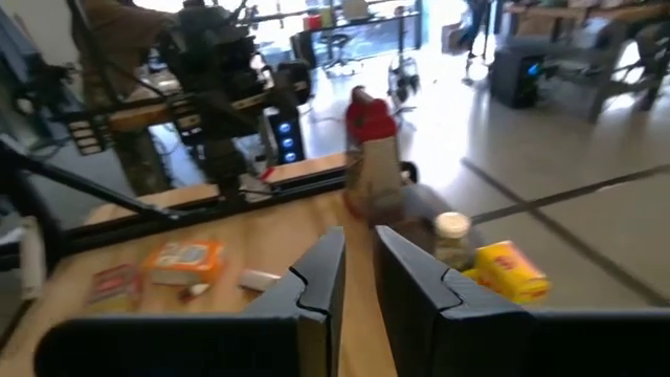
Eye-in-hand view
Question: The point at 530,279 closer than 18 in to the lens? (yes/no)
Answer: Yes.

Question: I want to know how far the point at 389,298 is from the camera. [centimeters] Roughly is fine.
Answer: It's roughly 9 cm from the lens.

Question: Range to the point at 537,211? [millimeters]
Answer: It's 1961 mm away.

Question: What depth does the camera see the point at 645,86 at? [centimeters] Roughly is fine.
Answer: The point at 645,86 sits about 287 cm away.

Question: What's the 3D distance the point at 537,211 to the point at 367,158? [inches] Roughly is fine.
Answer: The distance is about 70 in.

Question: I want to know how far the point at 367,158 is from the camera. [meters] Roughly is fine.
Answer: Approximately 0.61 m.

